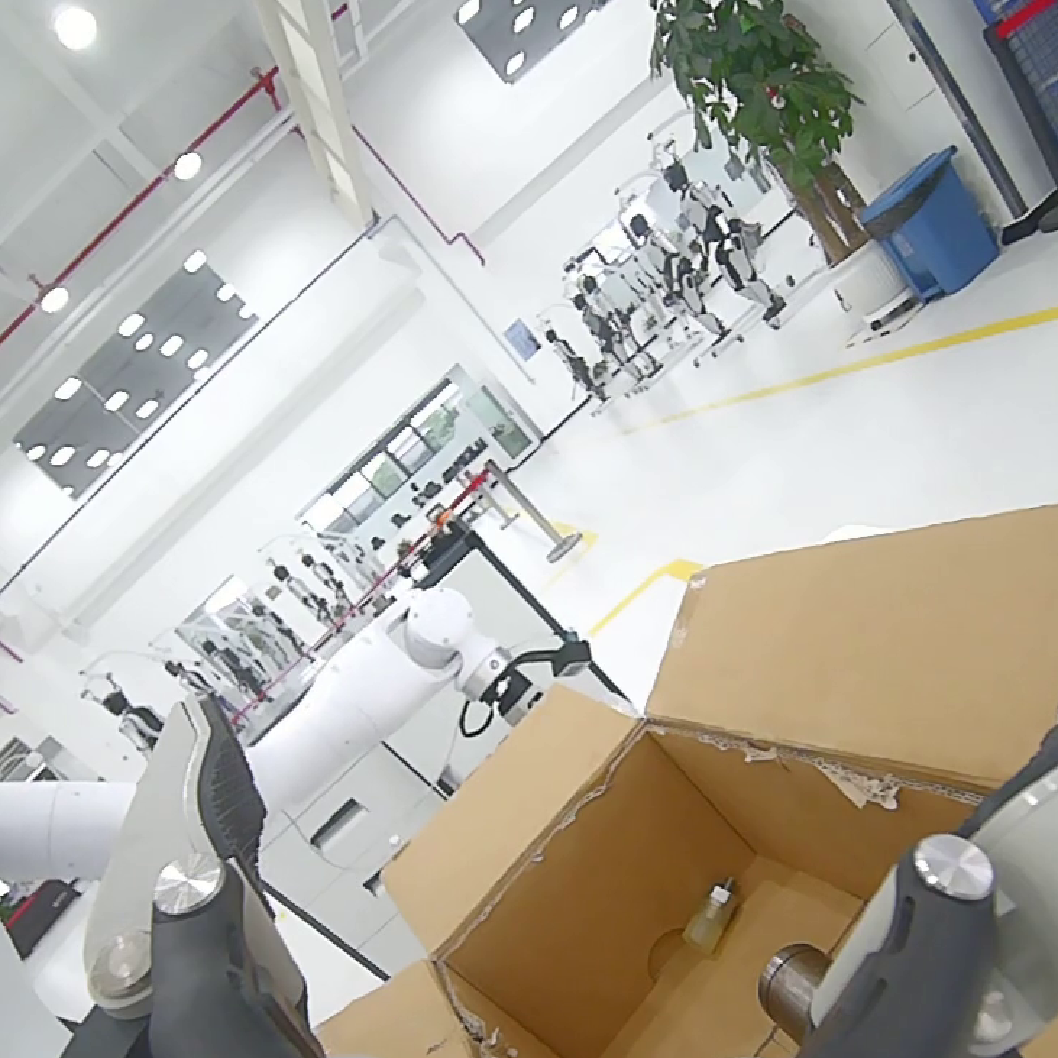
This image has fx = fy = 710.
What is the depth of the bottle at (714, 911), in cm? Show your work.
Real size ≈ 5.4 cm
Opposite edges: (696, 948), (730, 881)
Size in pixels = √((730 − 696)² + (948 − 881)²) = 75 px
Distance = focal length × real size ÷ size in pixels = 710 × 5.4 ÷ 75 = 51.1 cm
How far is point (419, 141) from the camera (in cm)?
565.0
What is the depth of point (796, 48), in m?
2.668
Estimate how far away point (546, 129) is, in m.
5.735
